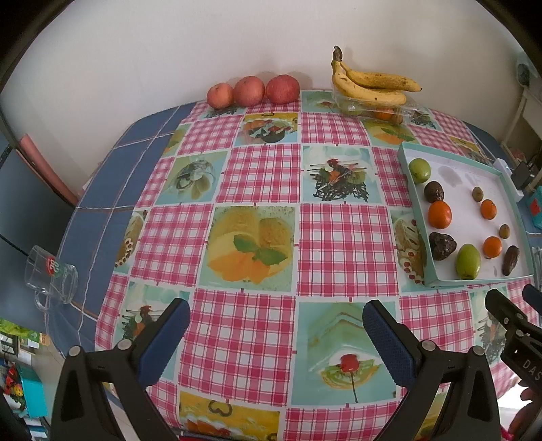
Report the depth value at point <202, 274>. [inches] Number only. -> 9.7
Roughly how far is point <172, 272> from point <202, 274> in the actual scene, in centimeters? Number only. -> 4.6
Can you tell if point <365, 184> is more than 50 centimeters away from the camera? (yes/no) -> no
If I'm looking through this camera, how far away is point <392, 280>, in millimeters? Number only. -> 215
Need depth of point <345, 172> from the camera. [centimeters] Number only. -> 29.5
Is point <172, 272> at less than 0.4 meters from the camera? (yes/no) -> yes
